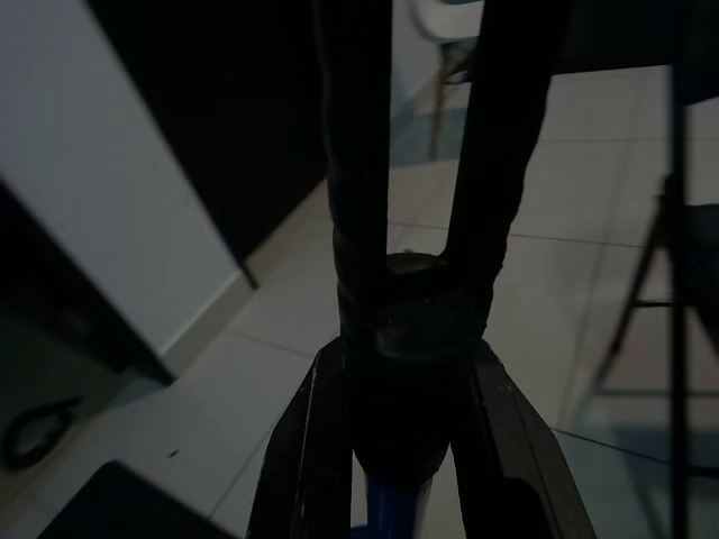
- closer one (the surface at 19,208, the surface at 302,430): the surface at 302,430
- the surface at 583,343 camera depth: 950 millimetres
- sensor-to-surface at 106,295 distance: 1060 millimetres
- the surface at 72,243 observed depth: 990 millimetres
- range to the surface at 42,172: 932 millimetres
